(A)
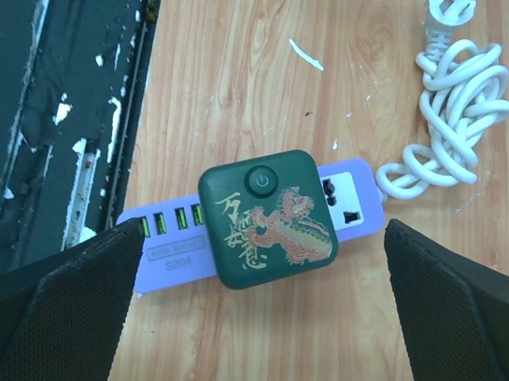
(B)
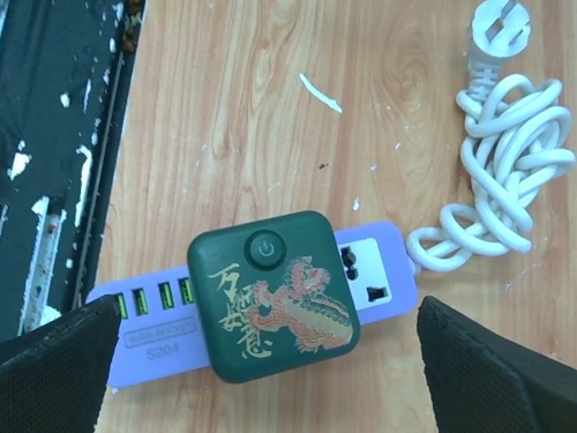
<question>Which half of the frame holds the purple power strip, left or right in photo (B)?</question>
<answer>left</answer>
